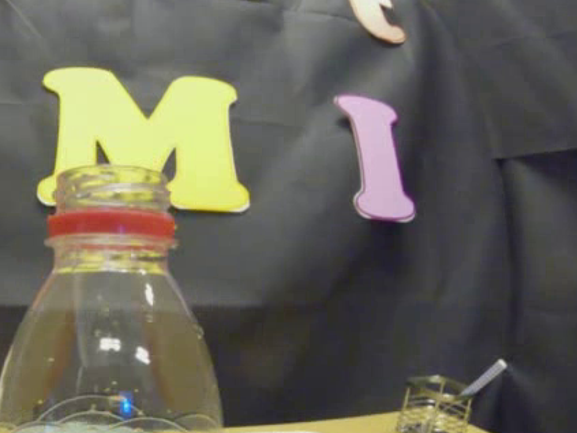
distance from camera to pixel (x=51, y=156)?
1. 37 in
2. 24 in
2. 24 in
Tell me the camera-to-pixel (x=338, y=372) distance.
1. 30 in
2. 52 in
1. 30 in
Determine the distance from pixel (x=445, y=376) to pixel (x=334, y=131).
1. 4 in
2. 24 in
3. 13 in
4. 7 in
2. 24 in
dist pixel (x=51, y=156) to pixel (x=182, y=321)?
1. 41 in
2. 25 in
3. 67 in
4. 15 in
2. 25 in
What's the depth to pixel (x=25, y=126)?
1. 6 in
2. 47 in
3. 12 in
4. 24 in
4. 24 in
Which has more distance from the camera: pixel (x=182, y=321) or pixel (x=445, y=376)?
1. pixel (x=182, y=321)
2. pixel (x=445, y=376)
2. pixel (x=445, y=376)
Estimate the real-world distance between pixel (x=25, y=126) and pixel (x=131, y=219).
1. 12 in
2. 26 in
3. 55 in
2. 26 in
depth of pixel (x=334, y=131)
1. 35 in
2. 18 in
1. 35 in
